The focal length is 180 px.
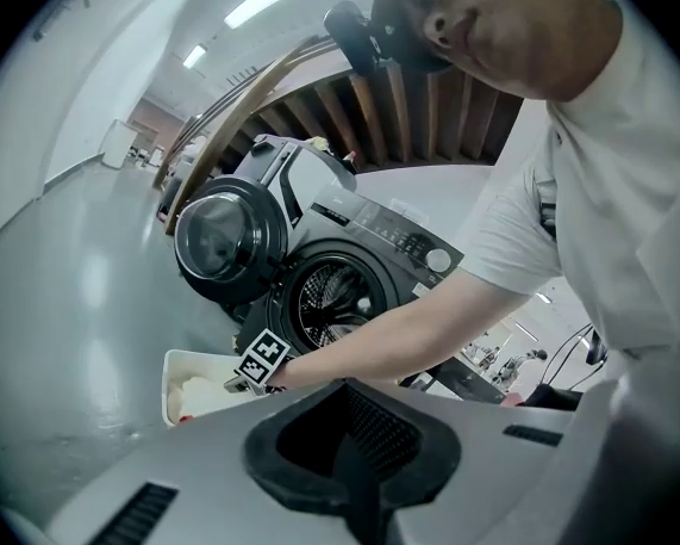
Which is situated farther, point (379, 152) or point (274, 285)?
point (379, 152)

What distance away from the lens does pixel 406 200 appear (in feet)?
6.315

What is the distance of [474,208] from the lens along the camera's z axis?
171.5 centimetres

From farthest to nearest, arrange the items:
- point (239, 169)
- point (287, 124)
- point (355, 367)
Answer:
point (287, 124) > point (239, 169) > point (355, 367)

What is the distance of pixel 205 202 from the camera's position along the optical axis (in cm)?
51.2

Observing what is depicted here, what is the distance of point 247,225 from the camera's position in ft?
1.782

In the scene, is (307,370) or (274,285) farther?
(274,285)

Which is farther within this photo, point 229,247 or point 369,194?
point 369,194

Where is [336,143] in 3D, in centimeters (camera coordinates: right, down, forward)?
(-3.8, -139.8, 174.0)

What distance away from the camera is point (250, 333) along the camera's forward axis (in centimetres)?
71.3

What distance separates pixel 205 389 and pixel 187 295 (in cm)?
64.6

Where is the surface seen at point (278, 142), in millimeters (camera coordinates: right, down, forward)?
(-349, -744, 883)

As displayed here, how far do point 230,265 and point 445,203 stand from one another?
83.06 inches

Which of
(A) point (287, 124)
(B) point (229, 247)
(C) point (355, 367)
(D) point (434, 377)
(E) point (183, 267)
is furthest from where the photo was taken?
(A) point (287, 124)

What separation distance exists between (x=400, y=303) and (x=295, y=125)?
6.373 ft

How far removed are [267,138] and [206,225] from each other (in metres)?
0.747

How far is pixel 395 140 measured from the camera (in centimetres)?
158.9

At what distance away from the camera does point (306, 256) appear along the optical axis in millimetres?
640

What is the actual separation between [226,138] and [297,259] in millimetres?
1468

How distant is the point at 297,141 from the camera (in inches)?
34.95

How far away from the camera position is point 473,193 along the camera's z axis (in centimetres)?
168.2

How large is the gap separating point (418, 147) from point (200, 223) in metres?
2.113

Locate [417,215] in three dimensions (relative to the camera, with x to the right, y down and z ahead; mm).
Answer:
(293, -220, 642)
